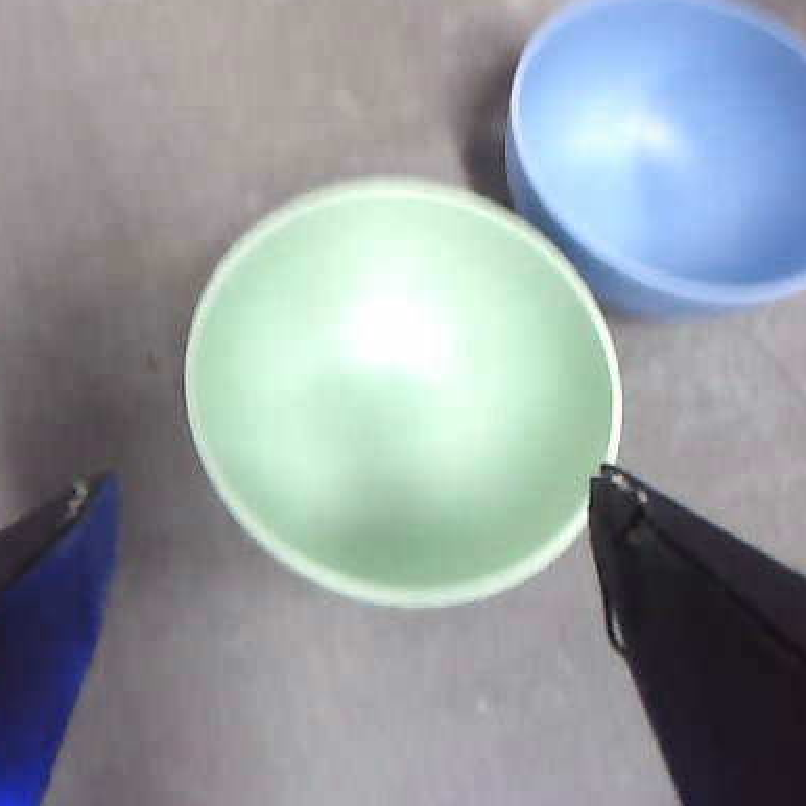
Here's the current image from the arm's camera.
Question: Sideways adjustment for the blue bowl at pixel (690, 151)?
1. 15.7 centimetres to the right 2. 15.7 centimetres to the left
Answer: 1

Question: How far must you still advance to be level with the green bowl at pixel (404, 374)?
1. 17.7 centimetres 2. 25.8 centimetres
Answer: 2

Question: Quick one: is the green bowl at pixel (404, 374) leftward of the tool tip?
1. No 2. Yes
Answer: 1

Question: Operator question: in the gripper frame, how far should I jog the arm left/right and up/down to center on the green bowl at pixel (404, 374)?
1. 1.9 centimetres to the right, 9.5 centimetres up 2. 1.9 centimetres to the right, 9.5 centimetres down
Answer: 2

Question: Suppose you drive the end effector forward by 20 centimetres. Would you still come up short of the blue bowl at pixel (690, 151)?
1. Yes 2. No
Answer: 1

